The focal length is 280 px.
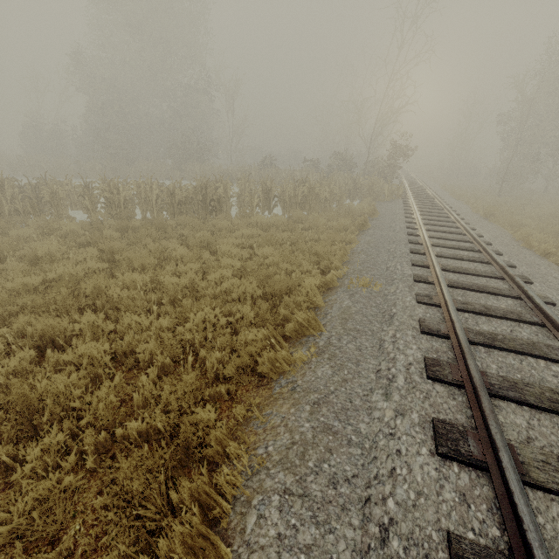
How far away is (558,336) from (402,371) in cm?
278

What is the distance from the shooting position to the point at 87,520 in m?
2.59

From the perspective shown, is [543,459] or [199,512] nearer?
[199,512]

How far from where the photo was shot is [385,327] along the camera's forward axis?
4668 mm

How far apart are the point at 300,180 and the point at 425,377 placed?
13337 mm

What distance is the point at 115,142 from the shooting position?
89.0 feet

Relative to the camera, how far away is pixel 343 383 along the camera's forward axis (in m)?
3.56

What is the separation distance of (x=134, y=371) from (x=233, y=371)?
1.61 meters

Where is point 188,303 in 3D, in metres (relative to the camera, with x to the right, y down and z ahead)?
(-1.66, 0.44, 5.07)

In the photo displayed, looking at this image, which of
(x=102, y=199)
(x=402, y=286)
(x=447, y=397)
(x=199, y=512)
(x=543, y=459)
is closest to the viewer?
(x=199, y=512)

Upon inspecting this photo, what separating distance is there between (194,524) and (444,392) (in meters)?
2.87

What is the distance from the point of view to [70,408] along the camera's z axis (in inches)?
133

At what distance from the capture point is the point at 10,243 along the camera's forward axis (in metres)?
7.86

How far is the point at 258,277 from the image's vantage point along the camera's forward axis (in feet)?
23.1

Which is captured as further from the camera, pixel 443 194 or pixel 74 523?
pixel 443 194

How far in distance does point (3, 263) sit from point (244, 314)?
7.48m

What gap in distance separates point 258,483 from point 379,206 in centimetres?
1573

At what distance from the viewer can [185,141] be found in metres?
28.1

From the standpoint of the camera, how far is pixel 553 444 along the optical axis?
273cm

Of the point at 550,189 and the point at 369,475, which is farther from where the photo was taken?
the point at 550,189

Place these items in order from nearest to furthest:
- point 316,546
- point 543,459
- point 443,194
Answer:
point 316,546
point 543,459
point 443,194

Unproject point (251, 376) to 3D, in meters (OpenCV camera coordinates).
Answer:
(-0.43, 1.47, 4.22)
